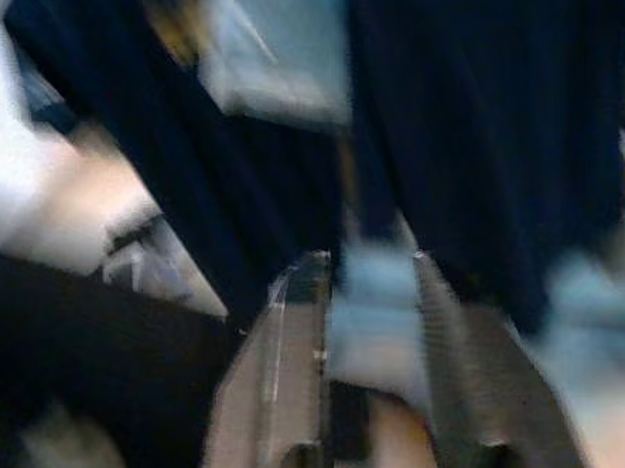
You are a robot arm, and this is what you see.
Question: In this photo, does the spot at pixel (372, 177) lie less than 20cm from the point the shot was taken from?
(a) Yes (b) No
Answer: (b)

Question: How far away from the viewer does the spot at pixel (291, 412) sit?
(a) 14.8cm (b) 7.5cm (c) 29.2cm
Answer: (b)

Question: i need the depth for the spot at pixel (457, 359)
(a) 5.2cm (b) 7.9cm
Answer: (b)

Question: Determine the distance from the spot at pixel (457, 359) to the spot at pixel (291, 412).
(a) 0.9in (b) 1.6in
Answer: (a)

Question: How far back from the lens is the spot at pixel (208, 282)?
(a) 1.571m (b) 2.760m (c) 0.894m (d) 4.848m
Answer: (c)

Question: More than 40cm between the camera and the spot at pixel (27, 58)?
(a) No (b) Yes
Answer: (b)

